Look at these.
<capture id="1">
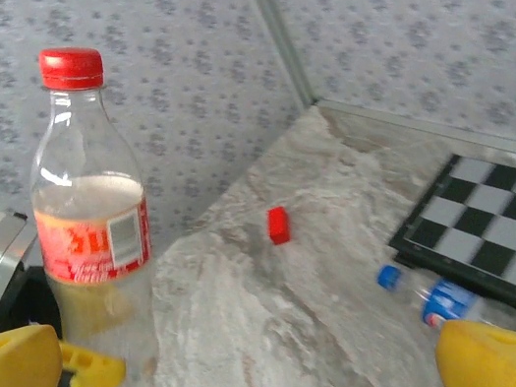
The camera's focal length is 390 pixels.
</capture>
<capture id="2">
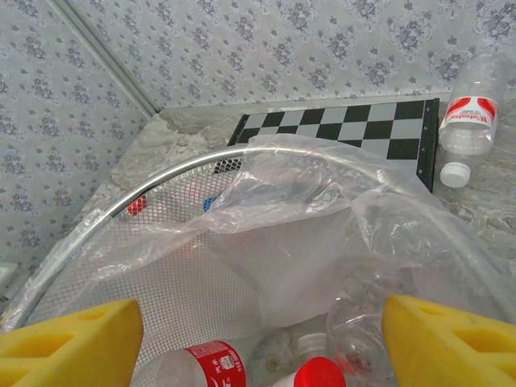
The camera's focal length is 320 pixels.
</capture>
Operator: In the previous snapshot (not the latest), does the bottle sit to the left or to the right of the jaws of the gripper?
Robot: Left.
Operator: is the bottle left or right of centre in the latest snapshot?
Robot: Right.
